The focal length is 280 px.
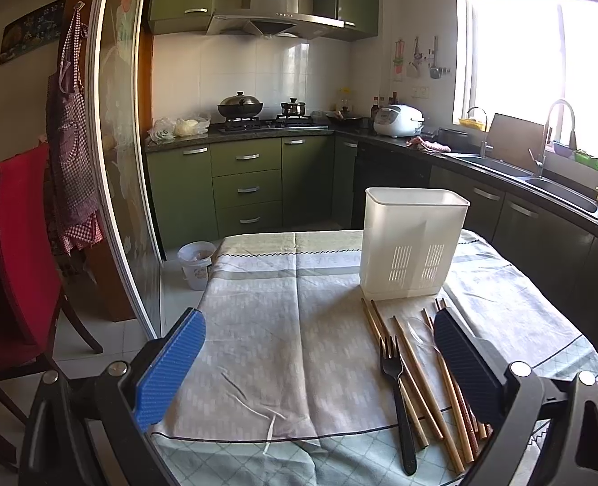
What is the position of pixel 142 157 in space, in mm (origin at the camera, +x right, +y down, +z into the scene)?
(-960, -509, 1435)

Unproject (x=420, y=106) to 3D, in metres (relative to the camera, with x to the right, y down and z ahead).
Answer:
(0.865, -0.987, 1.691)

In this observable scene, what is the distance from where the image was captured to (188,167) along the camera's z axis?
1.56 metres

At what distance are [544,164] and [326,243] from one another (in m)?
1.36

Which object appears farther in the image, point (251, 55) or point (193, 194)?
point (251, 55)

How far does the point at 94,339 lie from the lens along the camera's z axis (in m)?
1.02

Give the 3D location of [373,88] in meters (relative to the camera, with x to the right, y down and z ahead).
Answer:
(0.602, -1.280, 1.975)

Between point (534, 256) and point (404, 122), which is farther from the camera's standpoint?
point (404, 122)

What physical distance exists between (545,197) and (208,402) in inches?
42.75

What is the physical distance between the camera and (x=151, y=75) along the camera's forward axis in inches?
62.38

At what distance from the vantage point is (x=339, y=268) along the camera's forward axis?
481mm

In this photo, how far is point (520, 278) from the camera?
1.370 feet

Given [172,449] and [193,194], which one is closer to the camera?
[172,449]

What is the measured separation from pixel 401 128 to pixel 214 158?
116.5cm

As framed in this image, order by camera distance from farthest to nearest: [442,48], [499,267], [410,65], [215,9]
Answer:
[410,65], [442,48], [215,9], [499,267]

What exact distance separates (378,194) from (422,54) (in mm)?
1887

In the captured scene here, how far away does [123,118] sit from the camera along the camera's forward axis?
955mm

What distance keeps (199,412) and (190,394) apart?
0.088ft

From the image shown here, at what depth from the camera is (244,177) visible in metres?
1.75

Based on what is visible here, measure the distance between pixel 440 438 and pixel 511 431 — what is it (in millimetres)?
237

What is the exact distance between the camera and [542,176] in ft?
3.22

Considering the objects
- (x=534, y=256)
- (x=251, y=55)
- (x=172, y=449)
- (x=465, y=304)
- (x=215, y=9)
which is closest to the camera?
(x=172, y=449)

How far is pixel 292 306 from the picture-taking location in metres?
0.39
